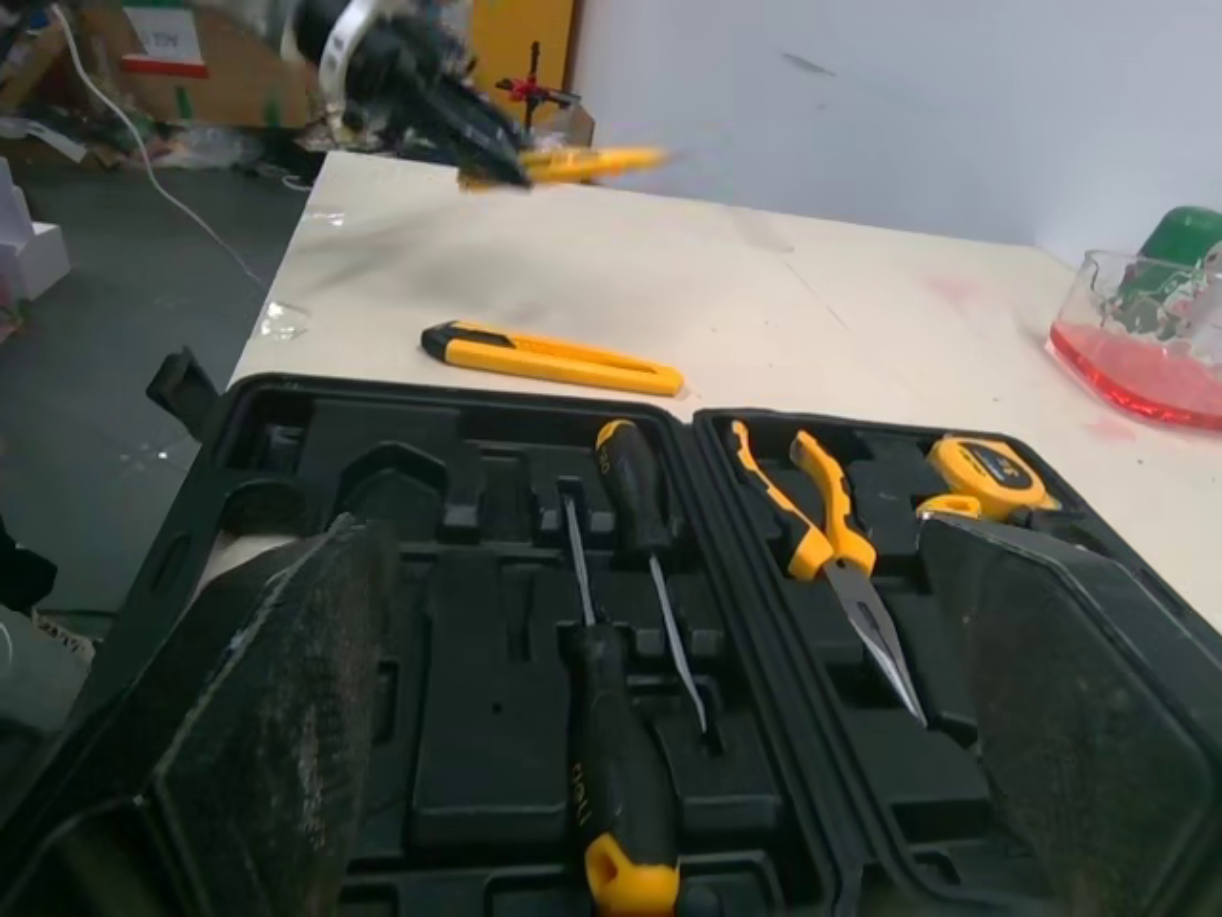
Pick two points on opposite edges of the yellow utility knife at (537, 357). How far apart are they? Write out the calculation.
Physical size ≈ 14.0 cm
Opposite edges: (423, 336), (680, 385)
Apparent size = √((680 − 423)² + (385 − 336)²) = 262 px
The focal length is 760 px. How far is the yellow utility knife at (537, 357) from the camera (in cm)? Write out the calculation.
Depth = focal length × physical size / apparent size = 760 × 14.0 / 262 = 40.6 cm
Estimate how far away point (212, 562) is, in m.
0.234
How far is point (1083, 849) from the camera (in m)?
0.067
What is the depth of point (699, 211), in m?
0.723
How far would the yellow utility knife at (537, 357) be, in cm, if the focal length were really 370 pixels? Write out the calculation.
Depth = focal length × physical size / apparent size = 370 × 14.0 / 262 = 19.8 cm
